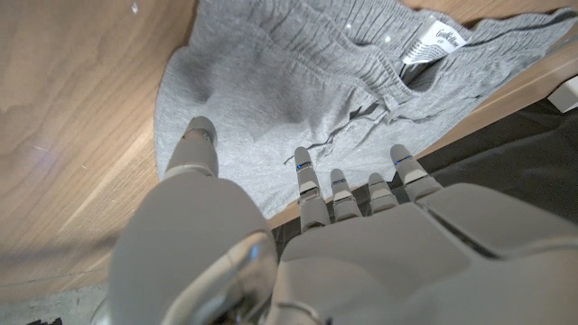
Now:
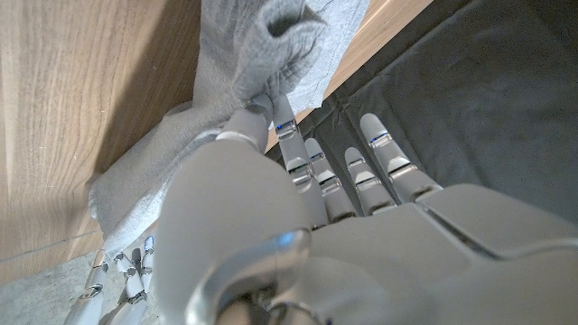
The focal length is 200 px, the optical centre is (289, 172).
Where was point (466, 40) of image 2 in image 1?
[514, 169]
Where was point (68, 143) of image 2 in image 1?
[138, 200]
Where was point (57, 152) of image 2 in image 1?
[125, 205]
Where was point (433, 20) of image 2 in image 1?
[478, 144]
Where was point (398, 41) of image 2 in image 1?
[442, 153]
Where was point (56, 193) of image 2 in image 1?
[99, 236]
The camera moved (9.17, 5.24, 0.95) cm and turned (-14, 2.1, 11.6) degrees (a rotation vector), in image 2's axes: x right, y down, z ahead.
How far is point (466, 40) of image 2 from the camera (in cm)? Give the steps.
Same point in image 1: (514, 169)
Lens distortion: small, but non-square pixels can throw off triangulation
Depth by eye ≈ 46.9 cm
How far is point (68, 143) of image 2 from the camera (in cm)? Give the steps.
Same point in image 1: (138, 200)
Lens distortion: small
With the camera's turn undone = (138, 200) rotated by (14, -2.1, -11.6) degrees = (134, 182)
Shift in x = 134 − 68 = 66 px
Pixels from centre = 134 − 289 = -155 px
Depth = (focal length × move right − pixels from centre × move ahead) / shift = (200 × 9.17 − (-155) × 0.95) / 66 = (1834 − (-147.25)) / 66 = 1981.25 / 66 = 30.0 cm
